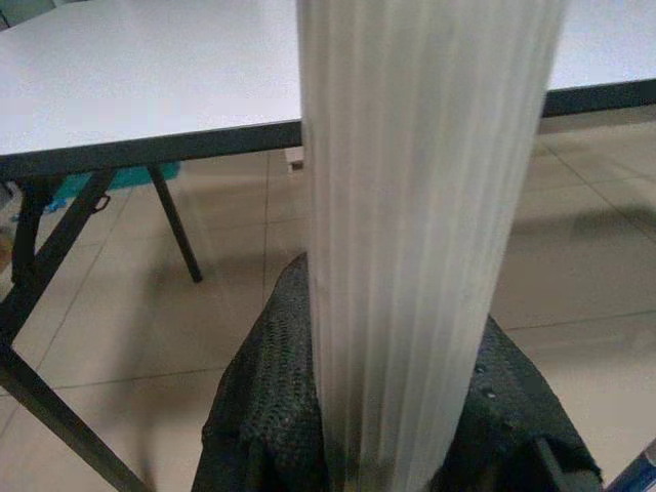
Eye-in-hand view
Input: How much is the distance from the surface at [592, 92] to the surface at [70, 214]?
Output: 72.1 cm
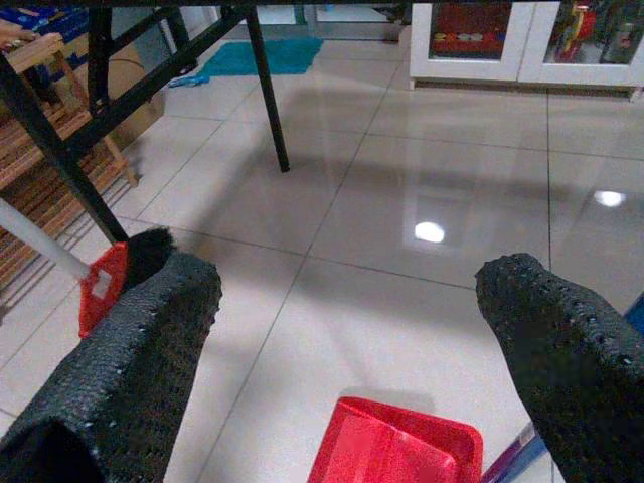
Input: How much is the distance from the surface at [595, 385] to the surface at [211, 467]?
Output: 81.7 cm
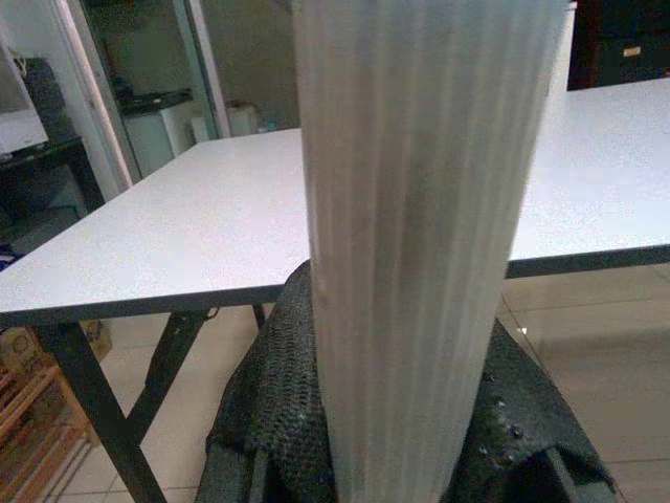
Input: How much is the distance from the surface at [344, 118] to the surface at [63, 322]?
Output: 43.5 cm
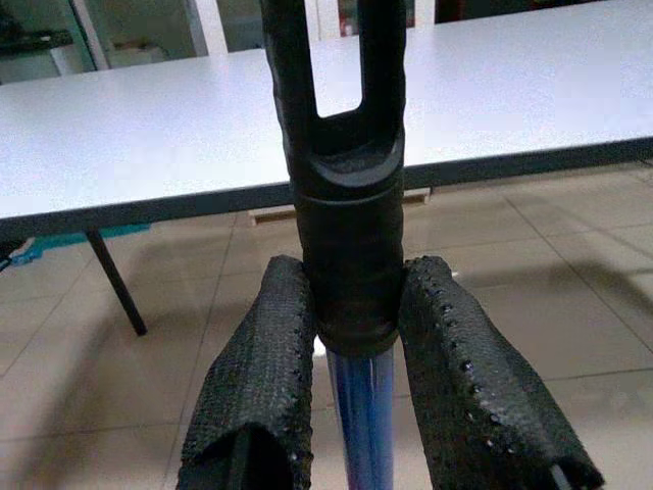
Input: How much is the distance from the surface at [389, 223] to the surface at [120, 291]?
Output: 122.1 cm
